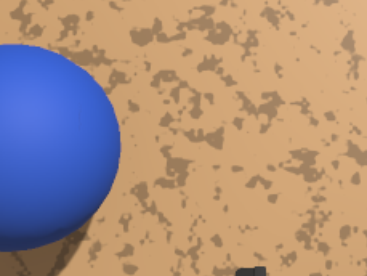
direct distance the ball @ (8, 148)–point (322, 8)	8 cm
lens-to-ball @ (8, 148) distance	13 cm
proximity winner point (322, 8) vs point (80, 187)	Point (80, 187)
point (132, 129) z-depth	17 cm
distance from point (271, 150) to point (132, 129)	3 cm
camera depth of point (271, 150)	16 cm
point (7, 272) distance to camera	17 cm
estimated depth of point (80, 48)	17 cm
